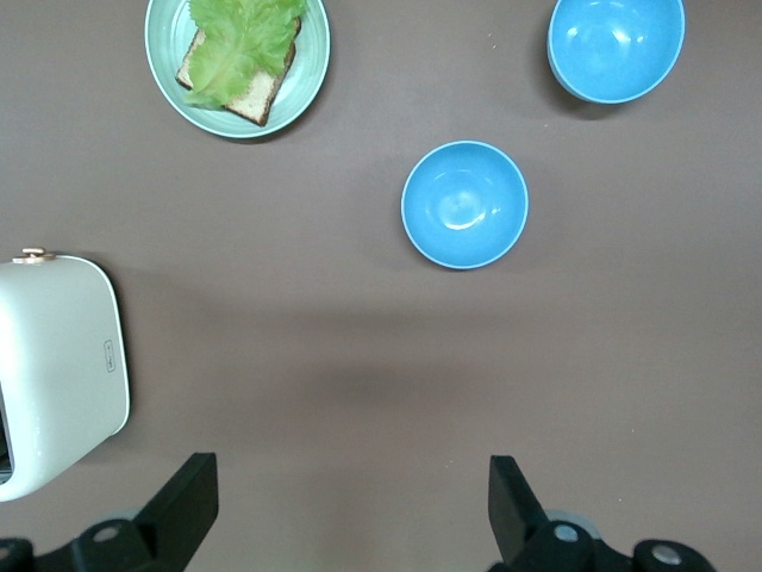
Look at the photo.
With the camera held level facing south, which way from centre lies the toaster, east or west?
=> east
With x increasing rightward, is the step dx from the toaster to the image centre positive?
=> yes
